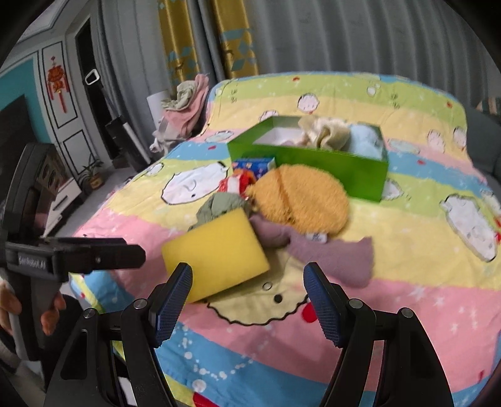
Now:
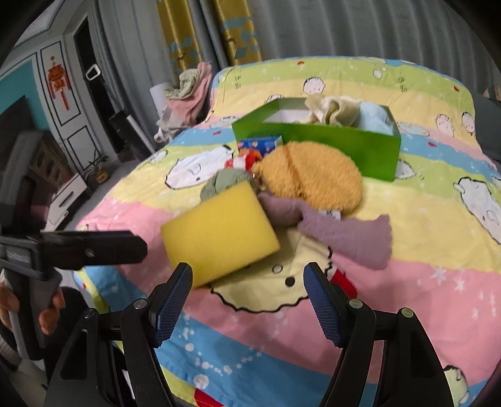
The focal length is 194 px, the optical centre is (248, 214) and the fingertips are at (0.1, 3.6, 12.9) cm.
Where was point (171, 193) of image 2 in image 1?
[167, 208]
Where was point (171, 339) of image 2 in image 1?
[171, 348]
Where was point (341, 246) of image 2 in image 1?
[326, 267]
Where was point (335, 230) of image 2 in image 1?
[320, 254]
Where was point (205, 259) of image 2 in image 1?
[201, 276]
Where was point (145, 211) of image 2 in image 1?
[142, 225]
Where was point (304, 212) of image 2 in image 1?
[292, 237]
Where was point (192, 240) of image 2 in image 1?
[189, 258]
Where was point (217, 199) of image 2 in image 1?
[213, 224]
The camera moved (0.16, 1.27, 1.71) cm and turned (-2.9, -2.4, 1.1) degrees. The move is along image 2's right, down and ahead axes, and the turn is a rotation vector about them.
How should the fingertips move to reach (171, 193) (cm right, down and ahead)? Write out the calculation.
Same point in image 1: (167, 208)
Lens distortion: small
With the camera's turn undone = (167, 208) rotated by (2.9, 2.4, -1.1) degrees = (176, 200)
Shift in y = 200 - 193 = 7 px, too small to triangulate
Depth ~ 32.9 cm
Right of the camera ~ -14.0 cm
Down from the camera ~ -3.8 cm
From the fingertips = (right, down, depth) - fingertips = (-14.0, -3.8, 32.9) - (0.1, 3.6, 12.9) = (-14.1, -7.4, 20.0) cm
Between the fingers? no
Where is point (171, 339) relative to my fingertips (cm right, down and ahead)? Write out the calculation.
Same point in image 1: (171, 348)
Lens distortion: too large to triangulate
Depth ~ 12.3 cm
Right of the camera ~ -6.2 cm
Down from the camera ~ 10.1 cm
From the fingertips = (right, down, depth) - fingertips = (-6.2, 10.1, 12.3) - (0.1, 3.6, 12.9) = (-6.3, 6.5, -0.6) cm
Between the fingers? no
